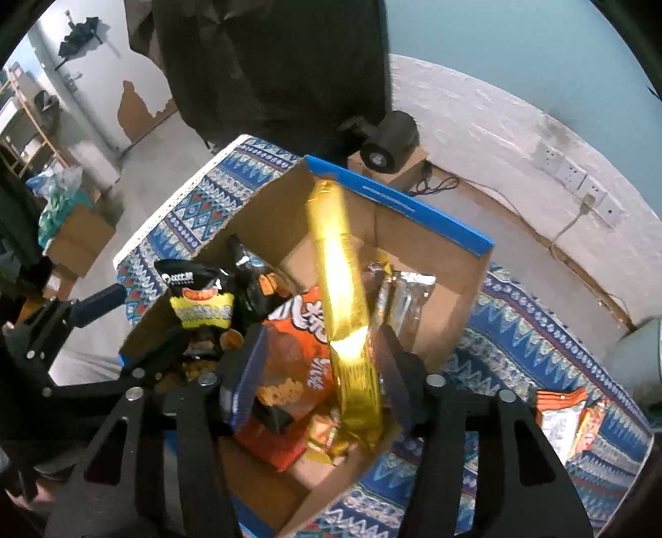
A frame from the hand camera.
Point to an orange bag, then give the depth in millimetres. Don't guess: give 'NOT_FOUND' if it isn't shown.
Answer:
[302, 356], 185 millimeters
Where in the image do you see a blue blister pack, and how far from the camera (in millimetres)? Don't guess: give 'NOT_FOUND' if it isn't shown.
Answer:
NOT_FOUND
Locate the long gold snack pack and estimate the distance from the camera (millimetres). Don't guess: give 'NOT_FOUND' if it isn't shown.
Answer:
[344, 290], 176 millimeters
